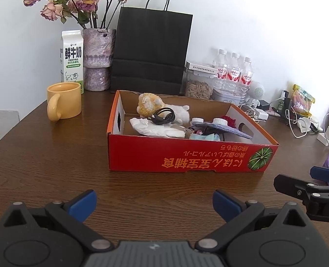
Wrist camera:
Q: How far is the milk carton seen at (72, 60) from where the picture was taken? Measure in m.
A: It's roughly 0.519m from the lens.
Q: how far behind the red cardboard box seen at (187, 158), depth-wise, is the black paper bag seen at (151, 53)? Measure in m.
A: The gap is 0.296m.
Q: What distance separates the surface at (133, 132) from the camera? Measure in m.
A: Somewhere near 0.409m.
Q: is the surface at (209, 23) more distant from the lens than the yellow mug seen at (64, 104)
A: yes
Q: camera to the surface at (212, 148) distance pls
Measure in m.
A: I'd say 0.289m.
Q: Need depth of the surface at (113, 3) from the camera. Measure in m.
A: Its depth is about 0.558m.
Q: The surface at (267, 32): more than 0.5m from the lens or not?
A: yes
Q: Give me the direct distance from the surface at (209, 23) to the black paper bag seen at (151, 53). Measure in m.
A: Roughly 0.290m.
